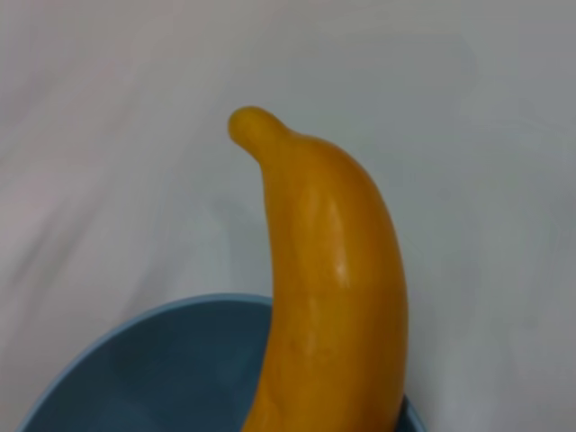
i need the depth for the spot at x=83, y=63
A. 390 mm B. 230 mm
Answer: A
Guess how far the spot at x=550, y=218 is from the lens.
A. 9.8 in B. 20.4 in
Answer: A
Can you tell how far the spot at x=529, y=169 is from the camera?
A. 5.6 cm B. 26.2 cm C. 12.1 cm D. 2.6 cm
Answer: B
